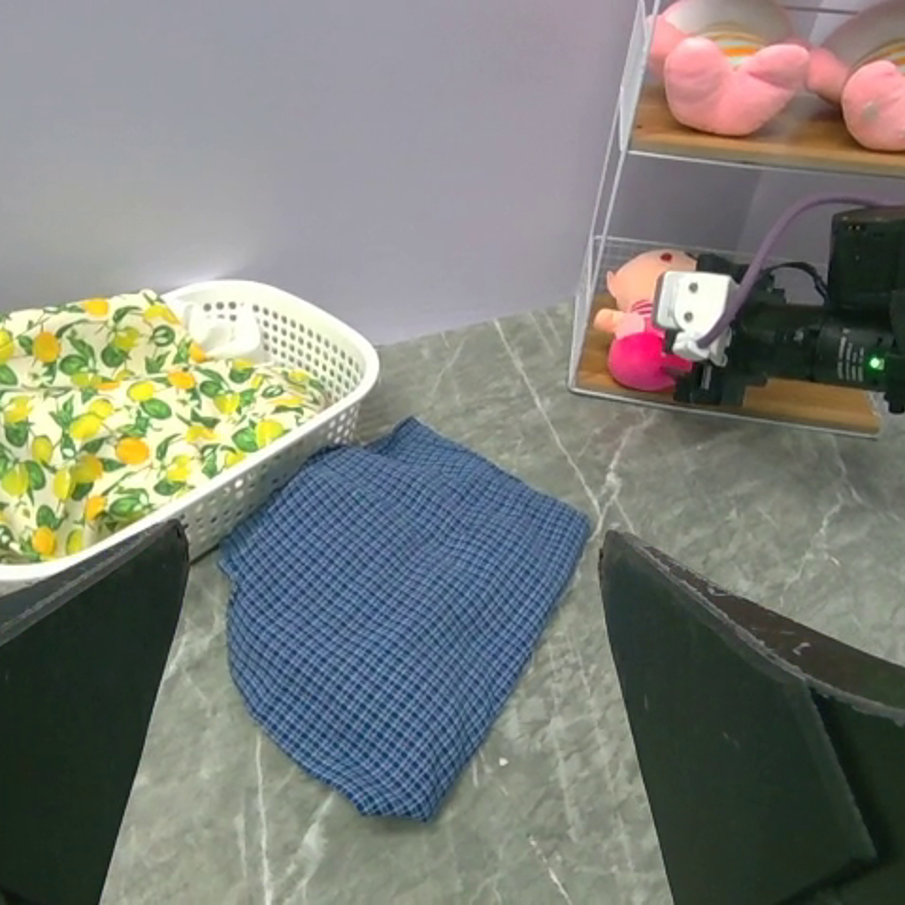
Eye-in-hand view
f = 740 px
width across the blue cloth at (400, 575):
21.8 cm
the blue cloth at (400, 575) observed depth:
50.2 cm
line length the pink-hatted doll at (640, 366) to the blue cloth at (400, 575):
34.6 cm
